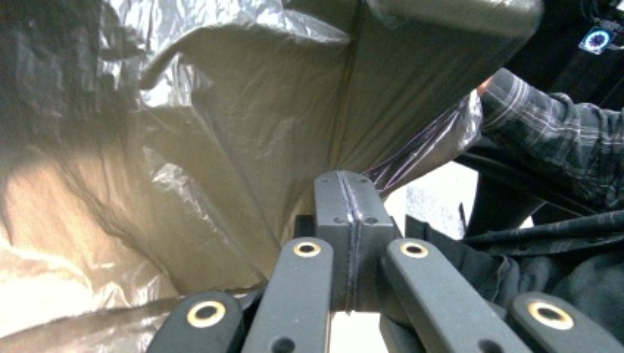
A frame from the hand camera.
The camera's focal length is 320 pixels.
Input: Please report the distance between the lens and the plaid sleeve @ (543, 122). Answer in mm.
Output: 405
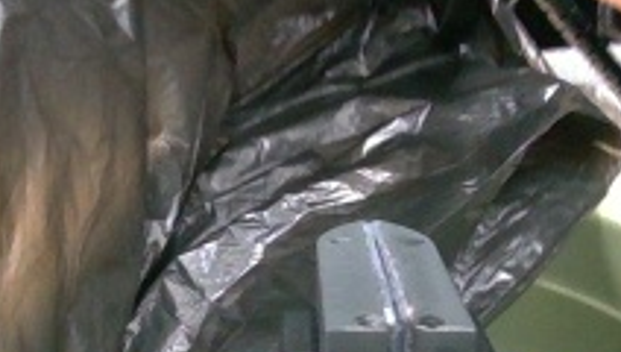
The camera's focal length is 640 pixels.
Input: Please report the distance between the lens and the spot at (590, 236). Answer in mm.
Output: 164
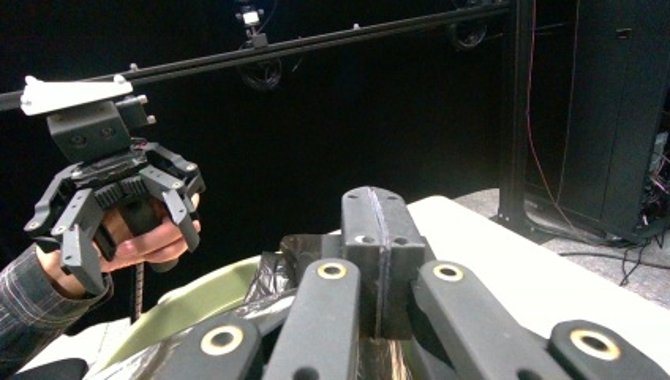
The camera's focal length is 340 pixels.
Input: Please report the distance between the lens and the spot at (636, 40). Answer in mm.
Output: 1174
